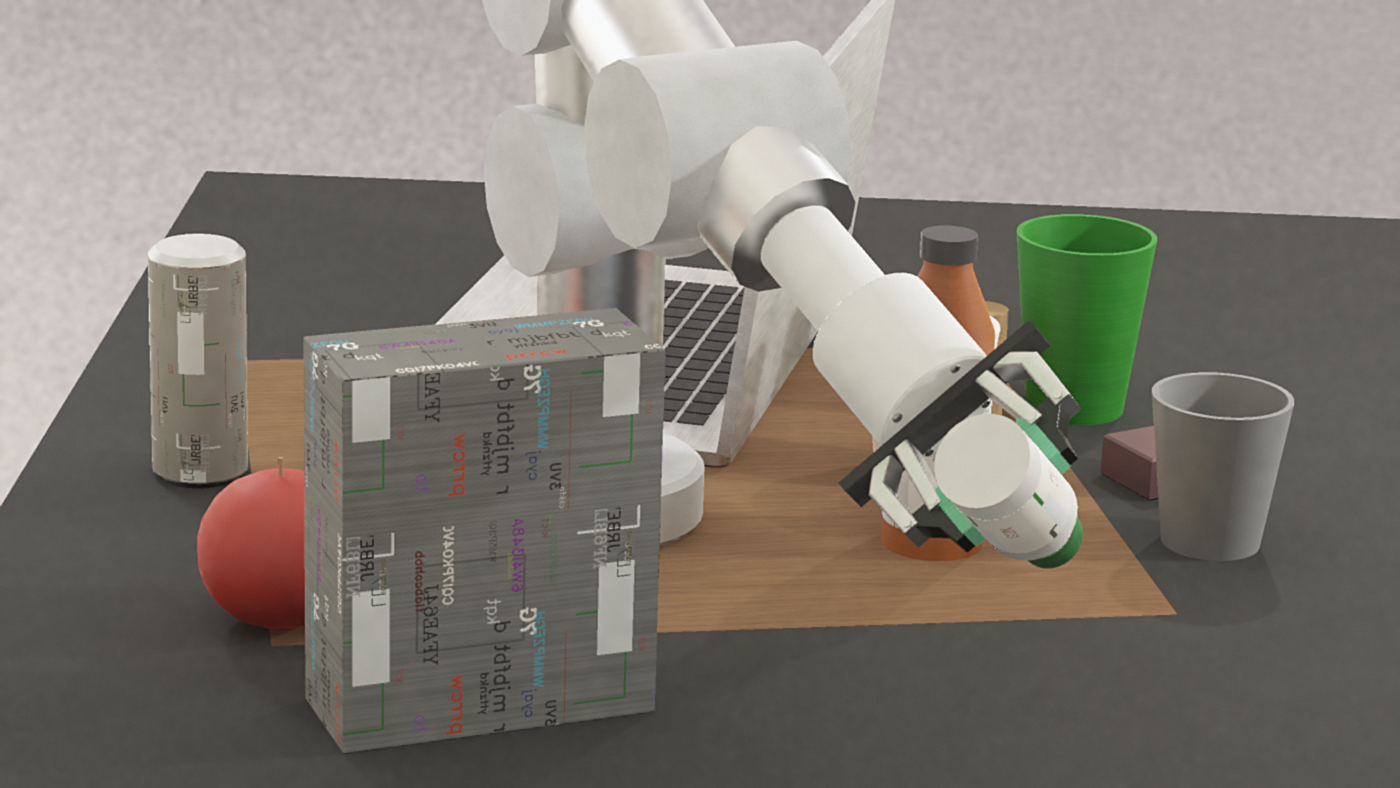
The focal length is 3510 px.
More than 4 m between the camera and the can near <198, 360>? Return a boolean.

false

Please identify which of the bottle near <1009, 491> and pixel <272, 574> is nearest the camera.

bottle near <1009, 491>

Tell which is farther away: the cup near <1085, 305> or pixel <810, 154>.

cup near <1085, 305>

Is it pixel <1119, 211> or pixel <537, 442> that's closer to the camera?

pixel <537, 442>

Which is the far one, pixel <530, 92> or pixel <895, 526>?

pixel <530, 92>

depth of pixel <670, 137>
In meters, please.

1.63

Let me check the distance from the cup near <1085, 305> to the can near <198, 360>. In meters, please.

0.52

